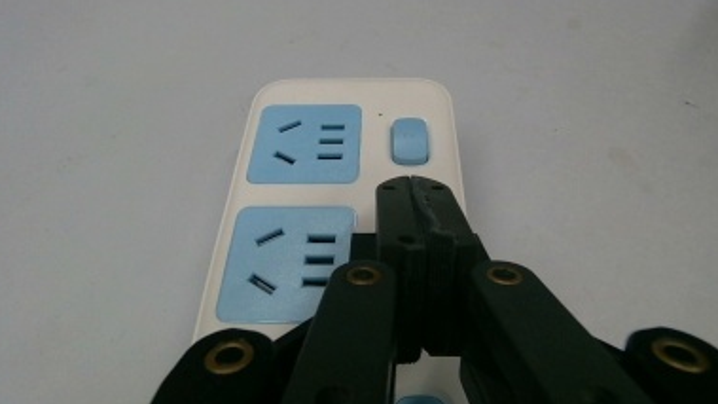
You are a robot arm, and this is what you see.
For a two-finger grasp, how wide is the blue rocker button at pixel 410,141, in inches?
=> around 0.4 inches
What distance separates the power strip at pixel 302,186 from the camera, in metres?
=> around 0.122 metres
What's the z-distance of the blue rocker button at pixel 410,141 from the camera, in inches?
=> around 5.0 inches
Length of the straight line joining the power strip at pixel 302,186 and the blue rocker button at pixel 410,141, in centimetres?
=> around 3.6 centimetres
